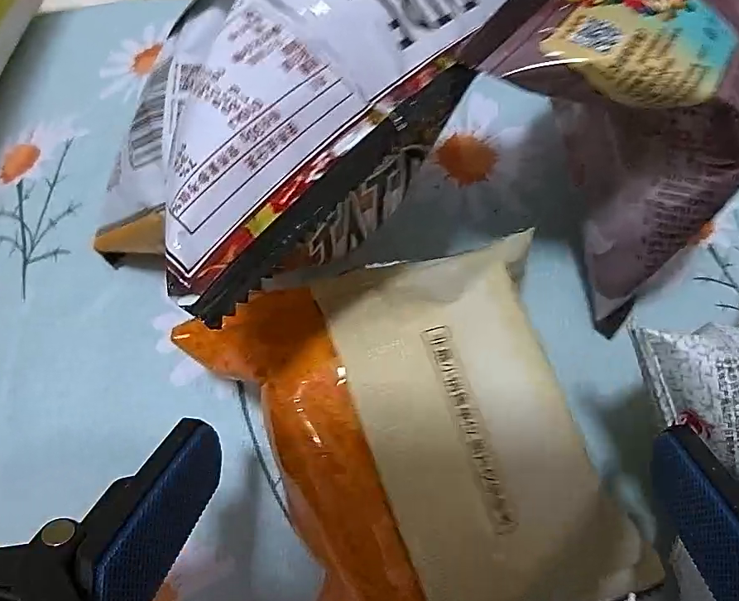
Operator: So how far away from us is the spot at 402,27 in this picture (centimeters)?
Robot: 10.2 centimeters
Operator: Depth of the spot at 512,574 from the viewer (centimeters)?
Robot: 9.3 centimeters
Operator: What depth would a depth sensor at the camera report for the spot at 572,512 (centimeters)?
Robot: 9.7 centimeters
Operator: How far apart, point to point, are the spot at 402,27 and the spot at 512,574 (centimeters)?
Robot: 12.1 centimeters
